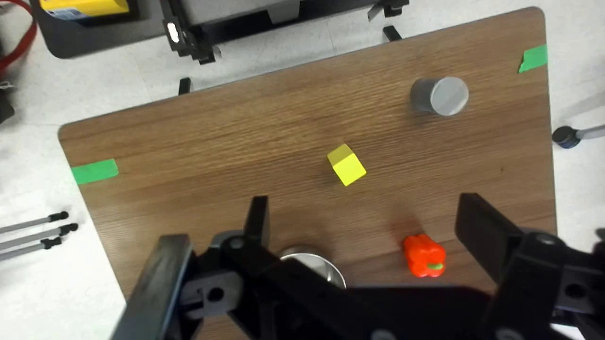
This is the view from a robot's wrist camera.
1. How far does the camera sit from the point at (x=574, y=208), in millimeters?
Approx. 1153 millimeters
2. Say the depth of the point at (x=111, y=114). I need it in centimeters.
Approx. 45.6 centimeters
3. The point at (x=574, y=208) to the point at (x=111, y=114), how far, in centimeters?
Approx. 135.8 centimeters
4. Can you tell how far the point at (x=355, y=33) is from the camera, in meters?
Approx. 1.072 meters
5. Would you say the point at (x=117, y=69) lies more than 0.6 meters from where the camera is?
Yes
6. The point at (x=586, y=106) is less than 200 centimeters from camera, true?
Yes
